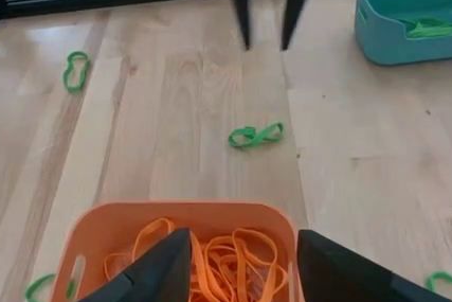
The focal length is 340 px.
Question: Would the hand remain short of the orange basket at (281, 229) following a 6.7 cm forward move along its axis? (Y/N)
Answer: Y

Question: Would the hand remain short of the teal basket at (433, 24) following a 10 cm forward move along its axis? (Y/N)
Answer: Y

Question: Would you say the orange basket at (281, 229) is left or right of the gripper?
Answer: Right

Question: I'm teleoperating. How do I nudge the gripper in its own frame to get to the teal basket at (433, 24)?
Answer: 0.249 m right, 0.093 m up and 0.347 m forward

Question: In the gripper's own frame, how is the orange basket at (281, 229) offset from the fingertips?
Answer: 0.035 m right, 0.053 m down and 0.111 m forward

